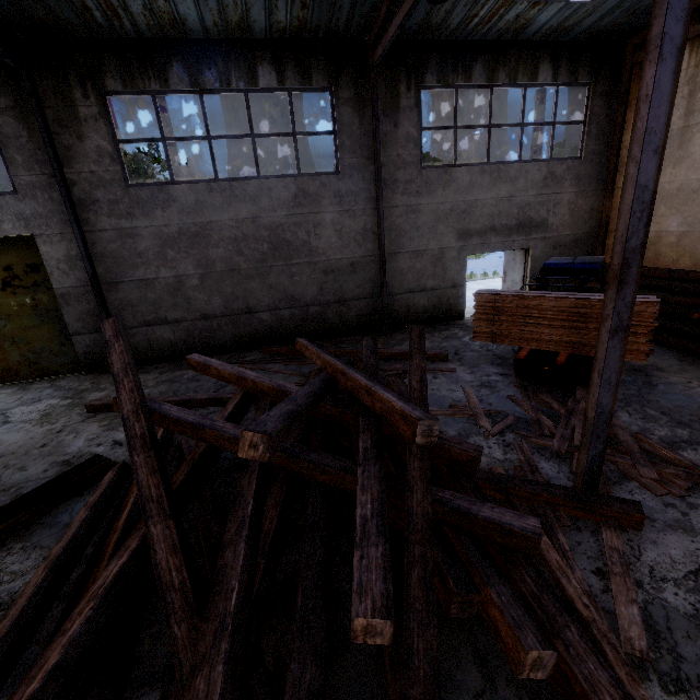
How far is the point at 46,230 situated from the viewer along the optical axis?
8.87 meters

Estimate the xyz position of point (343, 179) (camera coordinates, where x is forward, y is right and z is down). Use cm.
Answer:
(998, -17, -485)

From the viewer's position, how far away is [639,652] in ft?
9.27

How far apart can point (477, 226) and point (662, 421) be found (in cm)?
760

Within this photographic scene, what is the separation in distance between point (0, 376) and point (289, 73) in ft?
37.6

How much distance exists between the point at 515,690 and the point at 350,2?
37.8 ft

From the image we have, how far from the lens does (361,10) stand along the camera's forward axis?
798cm

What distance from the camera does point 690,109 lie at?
933 cm

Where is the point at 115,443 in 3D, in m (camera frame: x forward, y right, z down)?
(6.53, -4.38, 1.74)

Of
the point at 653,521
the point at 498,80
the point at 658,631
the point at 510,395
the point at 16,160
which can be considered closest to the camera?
the point at 658,631

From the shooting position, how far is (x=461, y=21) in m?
8.73

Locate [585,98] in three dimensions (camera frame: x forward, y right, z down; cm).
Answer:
(1080, 727, -774)

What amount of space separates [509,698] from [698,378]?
7.49 meters

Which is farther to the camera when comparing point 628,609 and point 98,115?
point 98,115

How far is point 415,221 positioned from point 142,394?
8.98 metres

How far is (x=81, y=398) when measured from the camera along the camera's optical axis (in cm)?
858

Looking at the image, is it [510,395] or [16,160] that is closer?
[510,395]

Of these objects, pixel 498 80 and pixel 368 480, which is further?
pixel 498 80

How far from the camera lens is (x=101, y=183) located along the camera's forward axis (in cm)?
880

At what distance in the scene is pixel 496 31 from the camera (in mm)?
9289

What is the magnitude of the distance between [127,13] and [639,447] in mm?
12534

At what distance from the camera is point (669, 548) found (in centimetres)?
369

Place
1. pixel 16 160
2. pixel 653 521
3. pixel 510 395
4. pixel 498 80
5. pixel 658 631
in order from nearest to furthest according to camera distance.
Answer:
pixel 658 631
pixel 653 521
pixel 510 395
pixel 16 160
pixel 498 80
